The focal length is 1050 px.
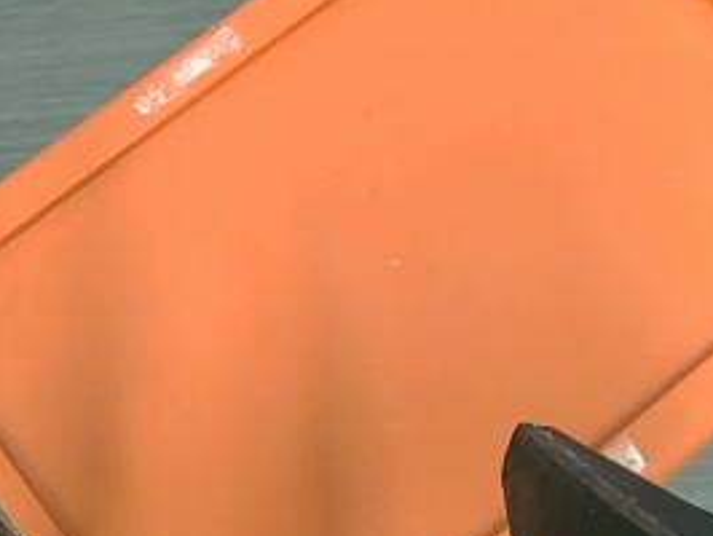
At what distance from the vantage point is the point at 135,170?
0.271 meters

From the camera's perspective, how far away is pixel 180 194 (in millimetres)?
269

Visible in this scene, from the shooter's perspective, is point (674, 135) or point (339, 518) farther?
point (674, 135)

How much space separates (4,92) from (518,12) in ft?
0.798

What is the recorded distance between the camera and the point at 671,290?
0.267 metres

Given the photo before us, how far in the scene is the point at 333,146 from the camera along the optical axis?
0.277 meters

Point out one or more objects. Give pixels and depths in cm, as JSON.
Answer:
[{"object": "orange drawer box", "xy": [400, 290], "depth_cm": 26.3}]

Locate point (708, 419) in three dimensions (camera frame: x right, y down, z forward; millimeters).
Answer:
(81, 36, 256)

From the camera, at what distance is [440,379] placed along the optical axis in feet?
0.839

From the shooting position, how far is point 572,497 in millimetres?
123

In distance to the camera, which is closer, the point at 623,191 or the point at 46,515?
the point at 46,515

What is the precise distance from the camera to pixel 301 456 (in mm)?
246

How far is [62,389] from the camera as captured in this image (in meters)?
0.248

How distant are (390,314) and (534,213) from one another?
1.79 inches

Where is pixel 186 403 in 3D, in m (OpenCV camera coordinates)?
(-0.041, 0.033, 0.249)

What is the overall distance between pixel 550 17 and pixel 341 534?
14.7 cm

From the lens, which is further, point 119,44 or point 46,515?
point 119,44

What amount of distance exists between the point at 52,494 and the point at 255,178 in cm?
9.5
